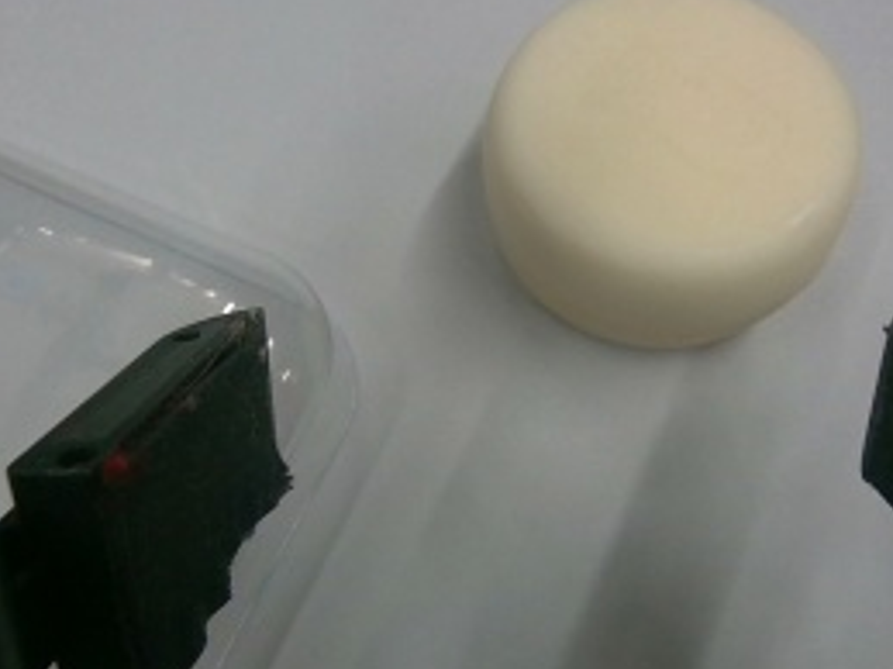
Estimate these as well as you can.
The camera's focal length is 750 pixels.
The picture puts the cream round soap bar near (670, 184) at a depth of 4.8 inches.
Edge to edge, the cream round soap bar near (670, 184) spans 2.4 inches.
